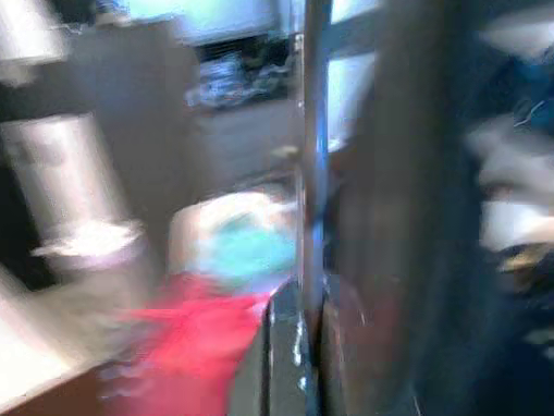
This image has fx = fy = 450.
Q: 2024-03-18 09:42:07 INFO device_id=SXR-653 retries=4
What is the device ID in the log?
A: SXR-653
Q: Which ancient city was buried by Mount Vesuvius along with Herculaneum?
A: Pompeii was buried by the eruption in 79 AD.
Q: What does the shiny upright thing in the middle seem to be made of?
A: It seems to be made of metal.
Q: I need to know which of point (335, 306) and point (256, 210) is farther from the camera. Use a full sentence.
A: Given point (335, 306) and point (256, 210), the farther one from the lens is point (256, 210).
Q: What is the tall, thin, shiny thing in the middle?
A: A rod or pole
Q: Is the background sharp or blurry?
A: Blurry
